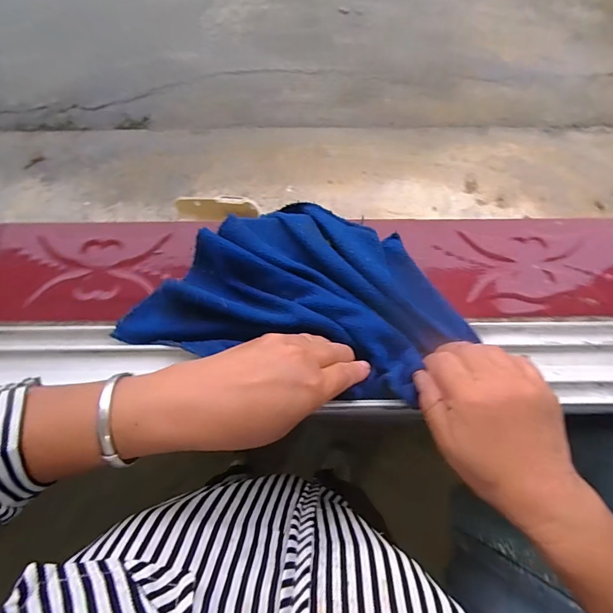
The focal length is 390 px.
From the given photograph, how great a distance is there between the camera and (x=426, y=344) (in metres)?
0.329

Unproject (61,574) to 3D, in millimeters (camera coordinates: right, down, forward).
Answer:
(-125, 137, 200)

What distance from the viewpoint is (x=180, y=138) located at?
1.477 m

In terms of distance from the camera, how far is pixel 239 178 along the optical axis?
4.941ft

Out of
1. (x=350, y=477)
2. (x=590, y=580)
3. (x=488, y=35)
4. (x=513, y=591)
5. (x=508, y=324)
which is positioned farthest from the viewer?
(x=488, y=35)

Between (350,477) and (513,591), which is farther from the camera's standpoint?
(350,477)

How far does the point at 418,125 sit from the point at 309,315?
5.398 ft

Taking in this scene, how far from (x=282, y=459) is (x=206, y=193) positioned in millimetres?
990

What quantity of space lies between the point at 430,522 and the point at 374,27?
1.981m

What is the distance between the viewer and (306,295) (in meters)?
0.341

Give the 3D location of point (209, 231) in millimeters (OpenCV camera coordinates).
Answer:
(-86, -66, 348)

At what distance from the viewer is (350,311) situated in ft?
1.094

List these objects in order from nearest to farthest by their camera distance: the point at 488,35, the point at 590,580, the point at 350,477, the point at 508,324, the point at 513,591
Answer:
the point at 590,580
the point at 508,324
the point at 513,591
the point at 350,477
the point at 488,35

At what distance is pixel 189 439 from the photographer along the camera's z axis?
0.226 m

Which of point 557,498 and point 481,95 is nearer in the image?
point 557,498

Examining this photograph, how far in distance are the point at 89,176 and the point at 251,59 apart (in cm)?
84.4

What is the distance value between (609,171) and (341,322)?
1.755 metres

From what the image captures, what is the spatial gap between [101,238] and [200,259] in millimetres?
99

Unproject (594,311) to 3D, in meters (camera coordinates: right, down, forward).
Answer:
(0.262, 0.005, 0.357)

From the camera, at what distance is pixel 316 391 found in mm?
255

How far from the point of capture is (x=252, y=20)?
5.718 ft

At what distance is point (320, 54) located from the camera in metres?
1.757

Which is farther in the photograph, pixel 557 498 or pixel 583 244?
pixel 583 244
